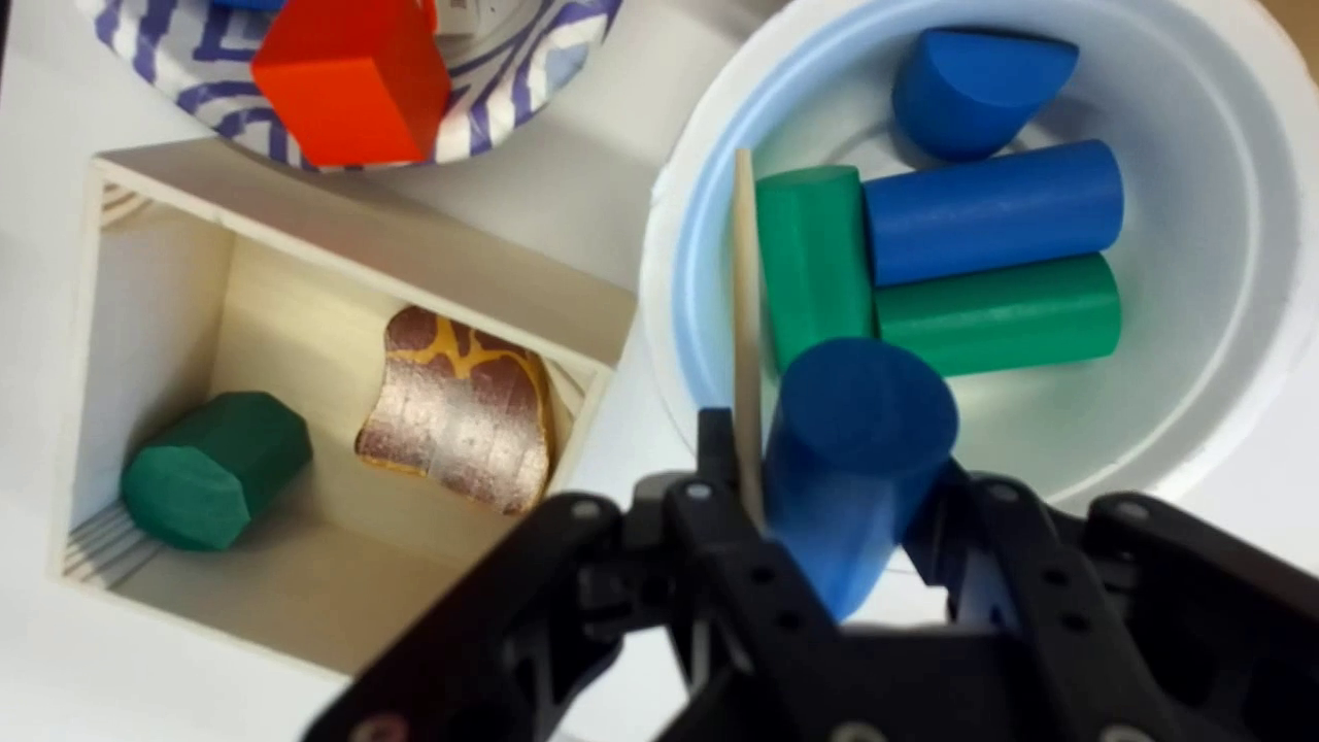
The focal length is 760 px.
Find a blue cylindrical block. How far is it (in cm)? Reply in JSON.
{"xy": [864, 412], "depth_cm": 13.3}
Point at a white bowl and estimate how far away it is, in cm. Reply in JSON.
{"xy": [1201, 186], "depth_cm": 19.8}
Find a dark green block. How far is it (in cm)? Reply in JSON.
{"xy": [222, 469], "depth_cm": 23.4}
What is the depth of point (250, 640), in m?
0.232
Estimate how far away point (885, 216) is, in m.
0.198
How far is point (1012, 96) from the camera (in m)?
0.186
